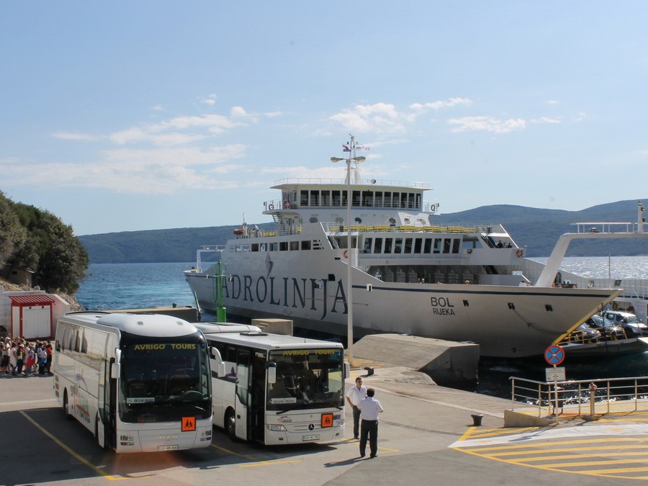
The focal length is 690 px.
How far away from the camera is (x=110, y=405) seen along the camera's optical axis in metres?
10.9

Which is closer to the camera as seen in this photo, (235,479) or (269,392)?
(235,479)

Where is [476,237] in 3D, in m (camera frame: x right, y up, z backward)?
(8.06, 0.26, -36.87)

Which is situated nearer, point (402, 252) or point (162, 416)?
point (162, 416)

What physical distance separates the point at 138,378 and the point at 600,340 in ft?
88.5

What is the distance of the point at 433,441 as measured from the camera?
12662 mm

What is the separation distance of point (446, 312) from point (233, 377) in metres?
18.1

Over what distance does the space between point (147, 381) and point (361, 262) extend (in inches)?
969

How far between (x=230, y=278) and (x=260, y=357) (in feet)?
125

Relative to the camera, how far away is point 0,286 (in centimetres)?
2929

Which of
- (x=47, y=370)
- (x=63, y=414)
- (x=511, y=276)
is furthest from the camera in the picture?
(x=511, y=276)

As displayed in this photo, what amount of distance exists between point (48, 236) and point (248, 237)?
68.3ft

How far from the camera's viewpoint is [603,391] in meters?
24.4

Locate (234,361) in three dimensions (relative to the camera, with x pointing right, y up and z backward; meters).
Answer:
(-1.67, -2.20, -12.91)

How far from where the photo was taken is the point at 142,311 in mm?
31064

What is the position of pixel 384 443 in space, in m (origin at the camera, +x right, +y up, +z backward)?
(1.09, -3.60, -12.44)

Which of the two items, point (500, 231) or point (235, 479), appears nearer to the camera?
point (235, 479)

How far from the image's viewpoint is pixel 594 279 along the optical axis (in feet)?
129

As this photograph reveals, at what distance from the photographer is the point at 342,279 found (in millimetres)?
34897

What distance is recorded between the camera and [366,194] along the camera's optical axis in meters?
41.3

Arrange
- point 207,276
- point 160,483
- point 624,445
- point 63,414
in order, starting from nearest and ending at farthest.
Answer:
point 160,483, point 624,445, point 63,414, point 207,276

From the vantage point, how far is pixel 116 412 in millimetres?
10726

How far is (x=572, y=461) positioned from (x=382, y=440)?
3537 millimetres
